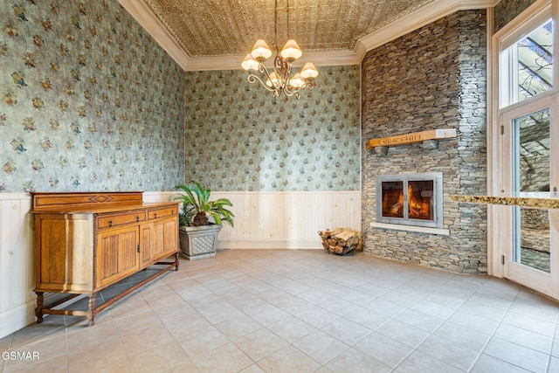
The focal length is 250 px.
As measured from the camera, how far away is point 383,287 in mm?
2760

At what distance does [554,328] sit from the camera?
194cm

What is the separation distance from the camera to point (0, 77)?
6.08 ft

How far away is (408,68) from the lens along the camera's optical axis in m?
3.71

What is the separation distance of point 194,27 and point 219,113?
1.41 metres

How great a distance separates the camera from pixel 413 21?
3590 mm

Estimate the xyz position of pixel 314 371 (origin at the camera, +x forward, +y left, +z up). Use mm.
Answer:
(1481, -212, -1111)

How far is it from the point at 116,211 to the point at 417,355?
2.61m

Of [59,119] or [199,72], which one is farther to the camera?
[199,72]

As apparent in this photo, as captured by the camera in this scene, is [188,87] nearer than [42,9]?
No

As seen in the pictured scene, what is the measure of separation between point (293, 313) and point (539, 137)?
127 inches

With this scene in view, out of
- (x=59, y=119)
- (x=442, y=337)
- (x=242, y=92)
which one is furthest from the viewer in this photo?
(x=242, y=92)

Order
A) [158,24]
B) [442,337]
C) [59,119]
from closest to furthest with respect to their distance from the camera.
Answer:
[442,337]
[59,119]
[158,24]

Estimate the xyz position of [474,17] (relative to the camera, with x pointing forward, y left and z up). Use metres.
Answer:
(3.23, -2.55, 2.20)

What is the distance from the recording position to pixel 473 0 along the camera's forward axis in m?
3.17

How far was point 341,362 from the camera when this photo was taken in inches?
61.6

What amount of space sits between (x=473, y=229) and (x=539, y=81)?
5.94ft

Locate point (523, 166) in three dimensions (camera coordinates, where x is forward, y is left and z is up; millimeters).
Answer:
(2867, -2836, 233)

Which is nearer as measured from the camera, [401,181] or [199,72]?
[401,181]

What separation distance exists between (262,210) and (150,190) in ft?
6.31

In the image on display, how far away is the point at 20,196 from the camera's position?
6.51 feet

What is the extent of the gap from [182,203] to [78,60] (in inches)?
102

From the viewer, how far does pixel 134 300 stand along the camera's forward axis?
2461mm
